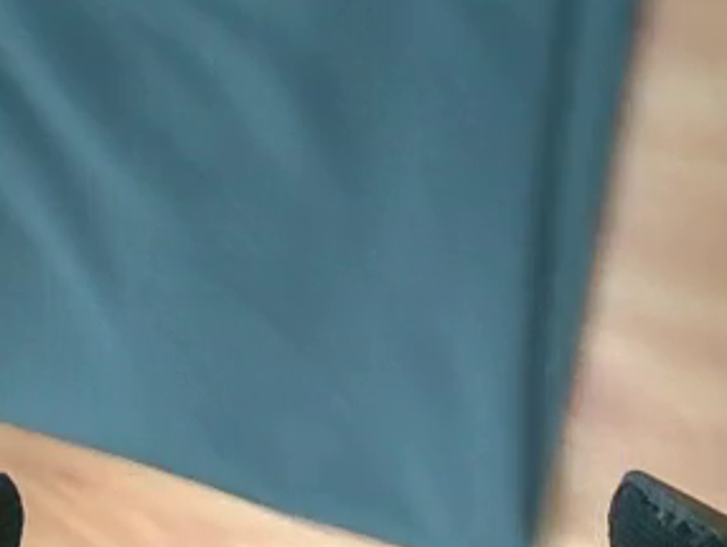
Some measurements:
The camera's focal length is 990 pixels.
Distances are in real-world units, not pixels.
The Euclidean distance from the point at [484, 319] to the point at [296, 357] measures five centimetres.
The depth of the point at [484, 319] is twenty-six centimetres.
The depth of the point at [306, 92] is twenty-six centimetres.
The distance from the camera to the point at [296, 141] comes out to twenty-six centimetres.
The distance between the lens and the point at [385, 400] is twenty-seven centimetres.
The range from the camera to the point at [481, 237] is twenty-five centimetres.
